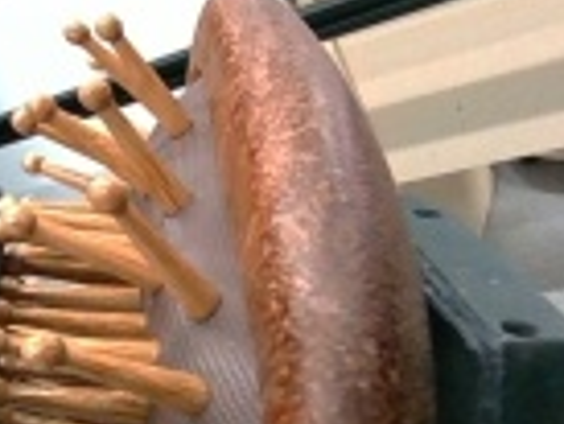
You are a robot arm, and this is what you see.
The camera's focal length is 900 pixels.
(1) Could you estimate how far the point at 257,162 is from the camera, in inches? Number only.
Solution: 3.3
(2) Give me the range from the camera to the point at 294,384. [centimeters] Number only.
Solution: 7.2
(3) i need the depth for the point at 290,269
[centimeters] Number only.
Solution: 7.6
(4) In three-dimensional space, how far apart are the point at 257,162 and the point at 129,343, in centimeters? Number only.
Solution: 2.5
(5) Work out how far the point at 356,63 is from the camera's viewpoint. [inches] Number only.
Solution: 55.1
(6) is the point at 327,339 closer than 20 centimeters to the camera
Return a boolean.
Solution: true
